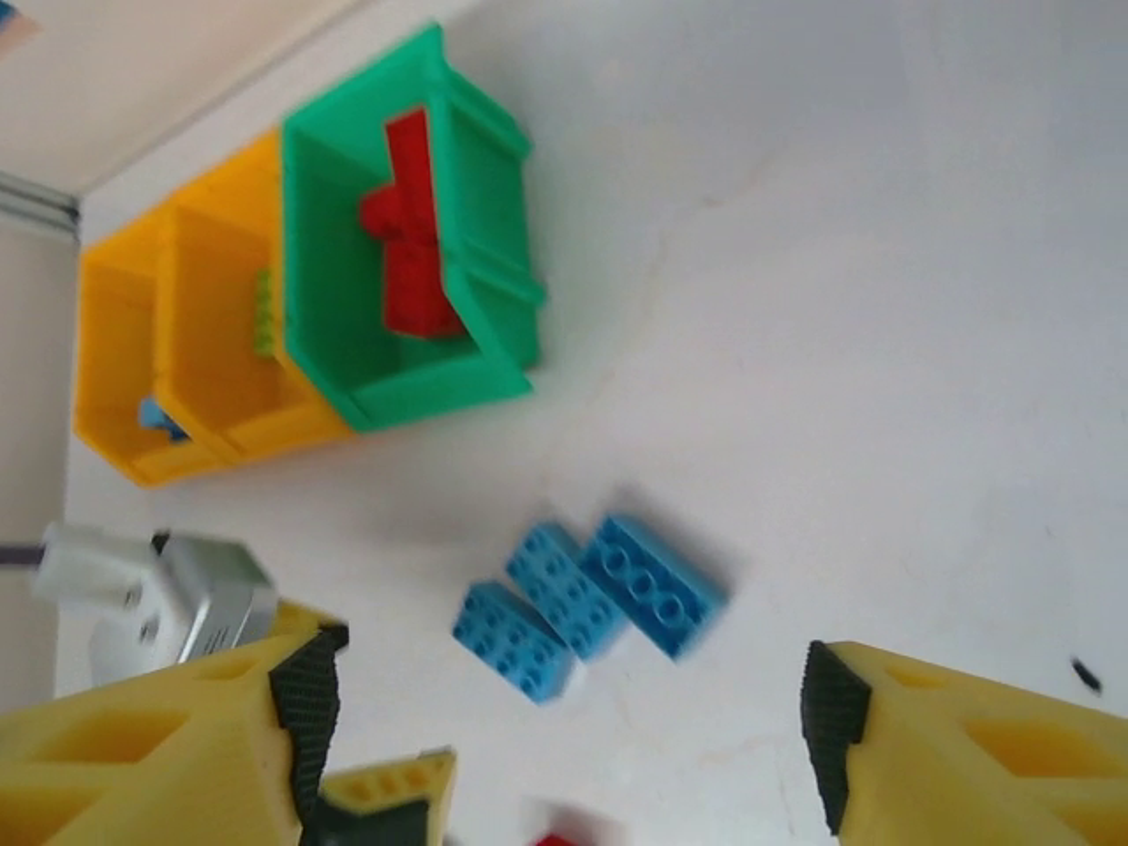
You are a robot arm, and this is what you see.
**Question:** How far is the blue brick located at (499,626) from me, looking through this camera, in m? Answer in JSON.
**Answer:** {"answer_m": 0.342}

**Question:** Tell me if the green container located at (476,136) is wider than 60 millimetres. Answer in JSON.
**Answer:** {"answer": true}

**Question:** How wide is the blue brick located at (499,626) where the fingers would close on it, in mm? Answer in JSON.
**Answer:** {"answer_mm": 33}

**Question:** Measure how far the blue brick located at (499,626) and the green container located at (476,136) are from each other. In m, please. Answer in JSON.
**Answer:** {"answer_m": 0.245}

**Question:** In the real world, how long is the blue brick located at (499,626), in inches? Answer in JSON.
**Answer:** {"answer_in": 2.6}

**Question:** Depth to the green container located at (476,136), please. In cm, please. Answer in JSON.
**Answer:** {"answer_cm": 34.8}

